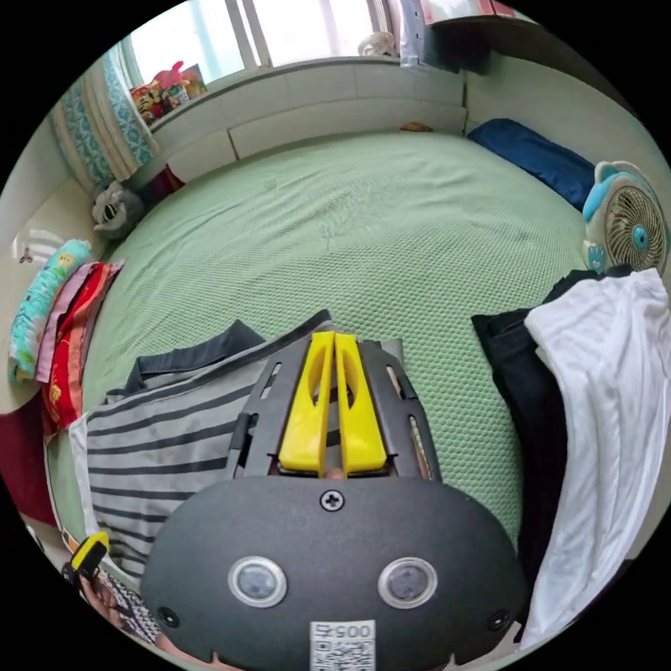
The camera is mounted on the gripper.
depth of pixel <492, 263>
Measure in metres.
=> 0.222 m.
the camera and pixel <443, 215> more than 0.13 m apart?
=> Yes.
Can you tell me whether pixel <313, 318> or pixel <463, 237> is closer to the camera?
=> Pixel <313, 318>.
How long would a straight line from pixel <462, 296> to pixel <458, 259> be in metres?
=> 0.062 m.
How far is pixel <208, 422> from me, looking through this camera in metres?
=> 0.176 m.
